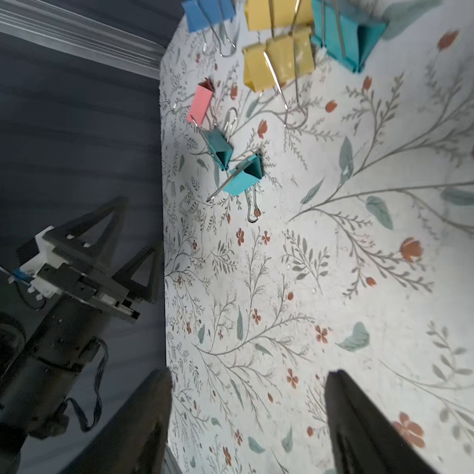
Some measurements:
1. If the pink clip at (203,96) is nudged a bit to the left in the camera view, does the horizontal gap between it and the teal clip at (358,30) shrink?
No
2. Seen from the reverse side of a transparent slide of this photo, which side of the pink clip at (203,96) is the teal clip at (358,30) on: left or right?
Left
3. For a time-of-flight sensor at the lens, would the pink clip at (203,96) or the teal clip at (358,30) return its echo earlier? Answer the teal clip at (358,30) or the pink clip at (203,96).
The teal clip
